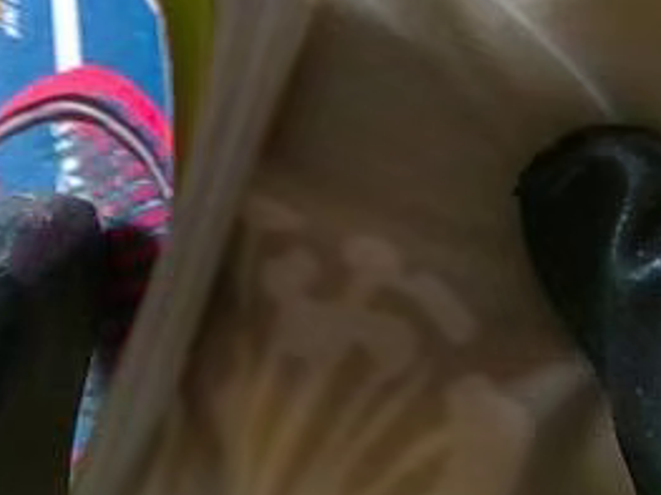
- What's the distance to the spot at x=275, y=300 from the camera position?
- 10.7 centimetres.
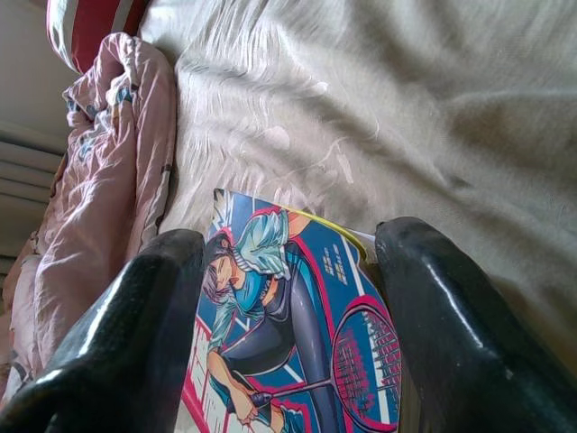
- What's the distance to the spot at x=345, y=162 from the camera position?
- 17.2 centimetres.
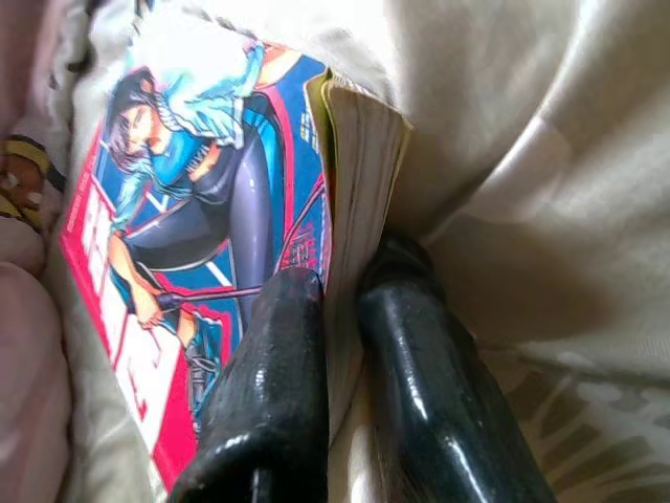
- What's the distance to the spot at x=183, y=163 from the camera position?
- 14.9 centimetres.
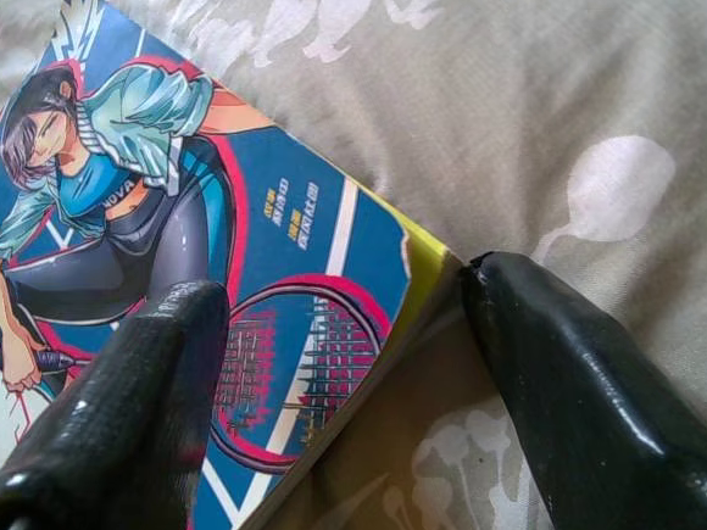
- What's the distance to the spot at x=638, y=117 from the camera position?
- 9.4 centimetres.
